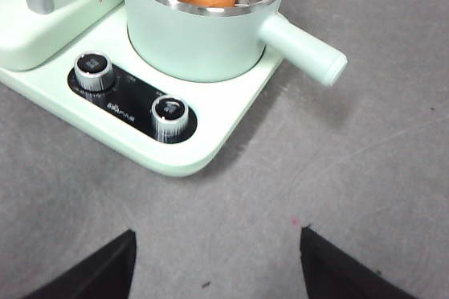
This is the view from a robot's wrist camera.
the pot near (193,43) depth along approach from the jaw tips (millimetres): 236
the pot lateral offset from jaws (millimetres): 22 to the left
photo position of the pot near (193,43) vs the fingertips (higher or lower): higher
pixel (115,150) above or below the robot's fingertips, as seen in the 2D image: above
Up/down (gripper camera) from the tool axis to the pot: up
